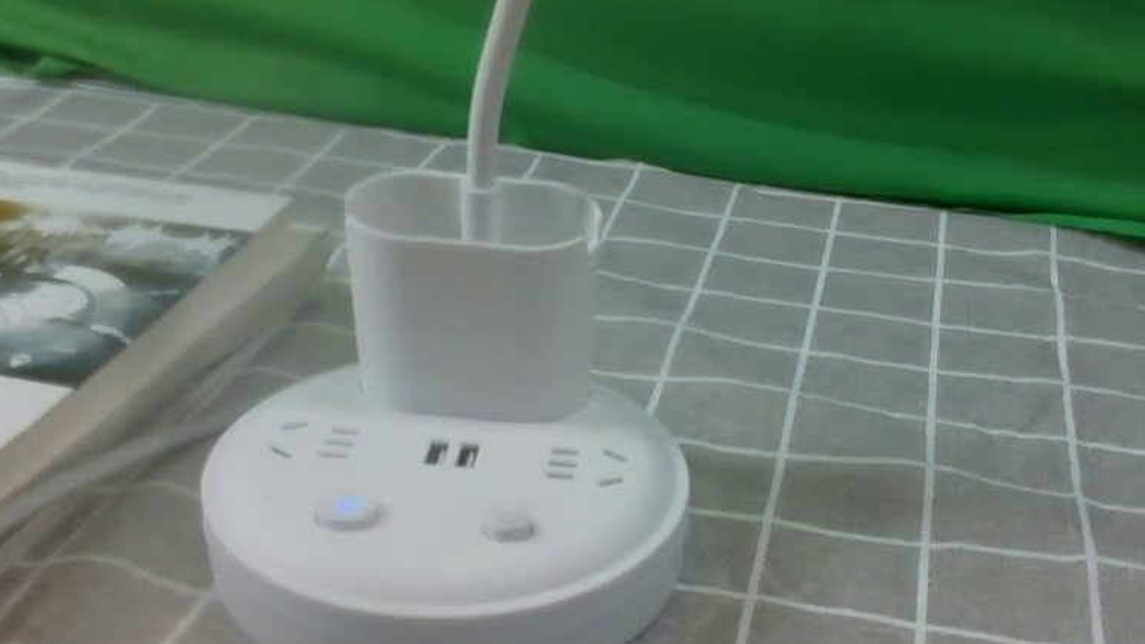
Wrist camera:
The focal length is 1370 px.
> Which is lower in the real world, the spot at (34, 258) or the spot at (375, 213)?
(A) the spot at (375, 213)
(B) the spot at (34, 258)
B
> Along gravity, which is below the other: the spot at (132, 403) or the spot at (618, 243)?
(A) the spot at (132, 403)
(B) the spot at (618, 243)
B
